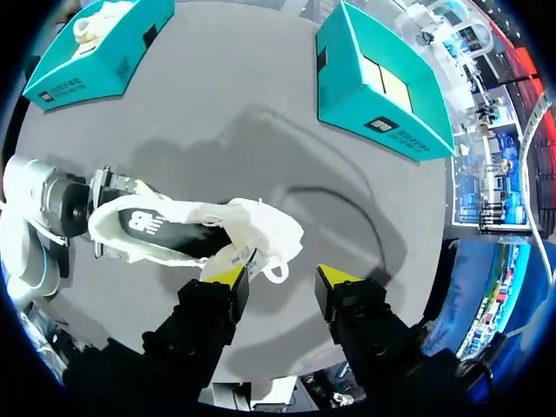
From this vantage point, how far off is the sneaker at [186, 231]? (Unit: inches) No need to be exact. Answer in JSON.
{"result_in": 9}

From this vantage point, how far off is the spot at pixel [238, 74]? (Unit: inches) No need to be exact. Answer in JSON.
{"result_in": 11}

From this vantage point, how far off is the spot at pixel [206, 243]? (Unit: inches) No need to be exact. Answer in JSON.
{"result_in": 10}

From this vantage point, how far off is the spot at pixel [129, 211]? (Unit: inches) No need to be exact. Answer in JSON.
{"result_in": 8}

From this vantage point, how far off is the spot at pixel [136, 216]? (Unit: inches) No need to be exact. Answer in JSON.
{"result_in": 8}

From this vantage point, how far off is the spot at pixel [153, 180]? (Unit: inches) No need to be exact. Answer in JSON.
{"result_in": 10}

